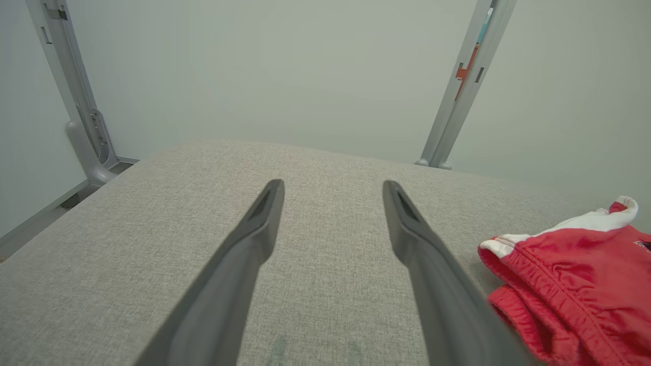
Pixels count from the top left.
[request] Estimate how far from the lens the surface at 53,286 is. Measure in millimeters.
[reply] 173 millimetres
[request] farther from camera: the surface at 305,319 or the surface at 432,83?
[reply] the surface at 432,83
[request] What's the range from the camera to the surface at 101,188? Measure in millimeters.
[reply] 294 millimetres
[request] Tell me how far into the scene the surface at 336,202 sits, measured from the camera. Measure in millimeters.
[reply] 281 millimetres
